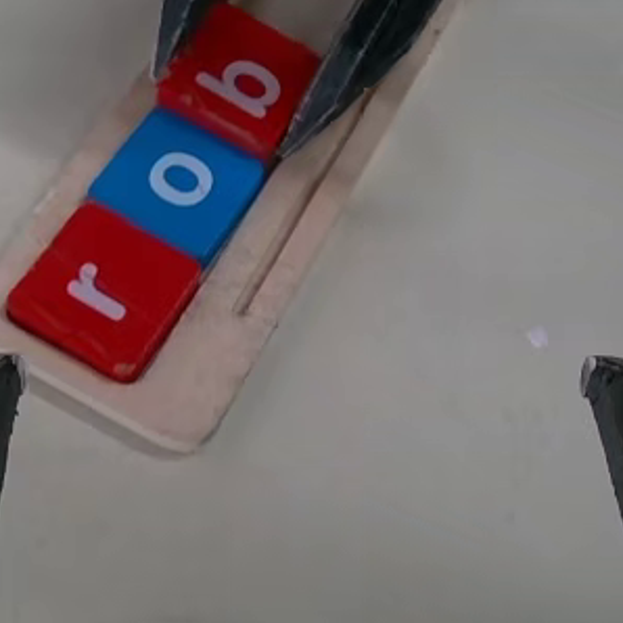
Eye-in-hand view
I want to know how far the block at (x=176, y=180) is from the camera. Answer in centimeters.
18.6 centimeters, roughly.
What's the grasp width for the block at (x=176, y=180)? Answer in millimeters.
31 millimeters
